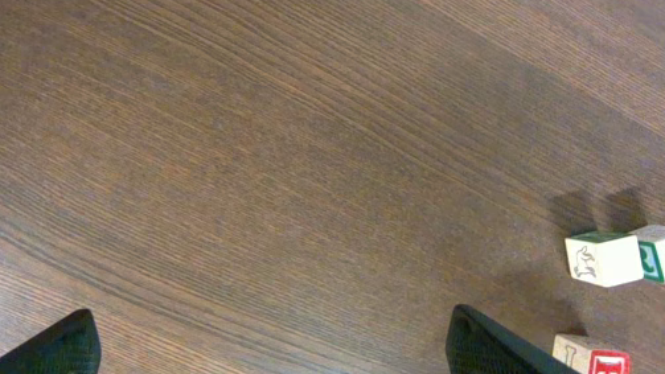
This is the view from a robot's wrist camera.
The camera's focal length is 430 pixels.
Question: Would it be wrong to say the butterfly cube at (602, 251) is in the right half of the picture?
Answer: No

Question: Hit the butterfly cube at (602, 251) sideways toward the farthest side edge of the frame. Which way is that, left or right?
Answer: Left

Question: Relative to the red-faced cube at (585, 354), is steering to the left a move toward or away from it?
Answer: Away from

